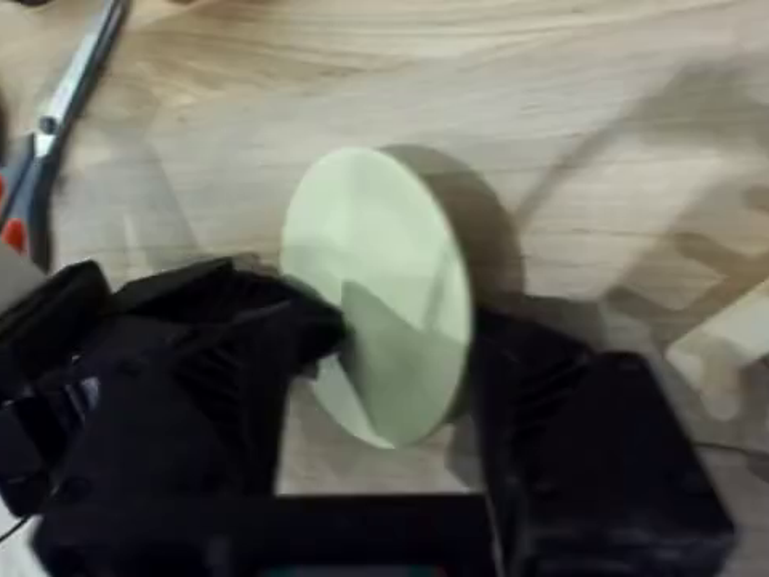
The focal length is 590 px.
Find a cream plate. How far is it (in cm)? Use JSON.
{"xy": [383, 297], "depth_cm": 22.1}
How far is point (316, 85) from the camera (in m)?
0.26
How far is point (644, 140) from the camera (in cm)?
19.1
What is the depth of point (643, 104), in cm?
19.1
